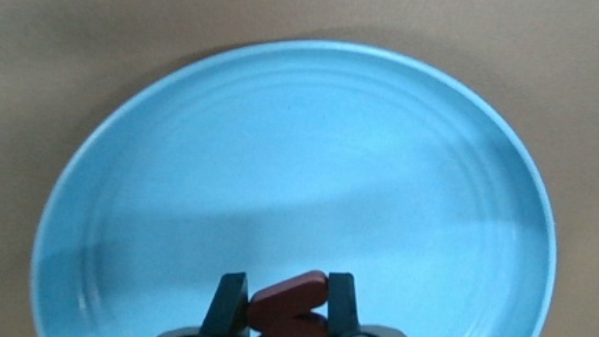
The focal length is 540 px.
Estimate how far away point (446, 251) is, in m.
0.22
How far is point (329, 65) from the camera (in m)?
0.19
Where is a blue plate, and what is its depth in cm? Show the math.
Pixel: (274, 160)
Opposite edges: (48, 201), (550, 206)
Apparent span = sqrt((550 - 48)^2 + (206 - 201)^2) = 502 px
Physical span ≈ 18.2 cm
Distance = focal length * physical span / apparent span = 540 * 18.2 / 502 = 19.6 cm
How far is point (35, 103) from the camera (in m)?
0.20
